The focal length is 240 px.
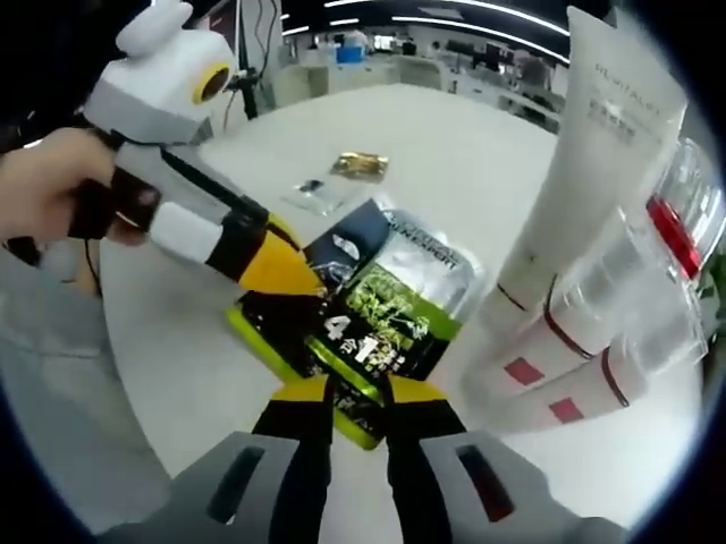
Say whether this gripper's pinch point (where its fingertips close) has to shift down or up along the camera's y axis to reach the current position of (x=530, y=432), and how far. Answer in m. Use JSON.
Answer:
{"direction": "down", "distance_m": 0.043}

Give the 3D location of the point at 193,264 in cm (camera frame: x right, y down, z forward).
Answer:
(-14.8, -0.9, 18.0)

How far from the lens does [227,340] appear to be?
13.9 centimetres

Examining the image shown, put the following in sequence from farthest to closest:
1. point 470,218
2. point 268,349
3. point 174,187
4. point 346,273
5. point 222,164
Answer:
point 222,164 > point 470,218 > point 346,273 > point 268,349 > point 174,187

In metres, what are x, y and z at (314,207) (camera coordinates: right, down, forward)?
(-0.042, -0.063, 0.220)

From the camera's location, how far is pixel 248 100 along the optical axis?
1.739ft

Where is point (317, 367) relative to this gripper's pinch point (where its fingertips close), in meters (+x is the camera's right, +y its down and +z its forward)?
(-0.035, -0.002, 0.000)

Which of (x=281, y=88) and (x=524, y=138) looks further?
(x=281, y=88)

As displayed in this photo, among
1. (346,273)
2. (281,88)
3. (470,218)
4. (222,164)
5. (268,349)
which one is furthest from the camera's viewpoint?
(281,88)

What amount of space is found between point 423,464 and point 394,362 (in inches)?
3.24

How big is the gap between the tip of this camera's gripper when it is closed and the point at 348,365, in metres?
0.017

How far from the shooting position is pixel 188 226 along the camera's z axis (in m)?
0.081

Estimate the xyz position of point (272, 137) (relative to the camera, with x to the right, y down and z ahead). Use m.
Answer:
(-0.151, -0.241, 0.357)

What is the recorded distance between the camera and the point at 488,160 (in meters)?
0.305

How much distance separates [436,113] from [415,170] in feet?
1.144

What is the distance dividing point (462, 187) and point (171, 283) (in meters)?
0.315

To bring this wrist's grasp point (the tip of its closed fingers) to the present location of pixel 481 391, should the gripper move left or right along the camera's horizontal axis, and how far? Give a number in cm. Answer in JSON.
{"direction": "right", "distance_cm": 6.1}

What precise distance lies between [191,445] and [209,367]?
0.057 meters

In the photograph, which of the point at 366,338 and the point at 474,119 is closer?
the point at 366,338

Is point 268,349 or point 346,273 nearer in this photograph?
point 268,349

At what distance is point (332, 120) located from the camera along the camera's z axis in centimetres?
40.3

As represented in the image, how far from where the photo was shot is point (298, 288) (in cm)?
12.6

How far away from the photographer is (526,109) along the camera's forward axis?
1.852m

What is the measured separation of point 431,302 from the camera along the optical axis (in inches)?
5.95

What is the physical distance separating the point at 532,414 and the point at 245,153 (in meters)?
0.461

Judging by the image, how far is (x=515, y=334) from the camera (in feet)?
0.260

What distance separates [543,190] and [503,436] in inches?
5.31
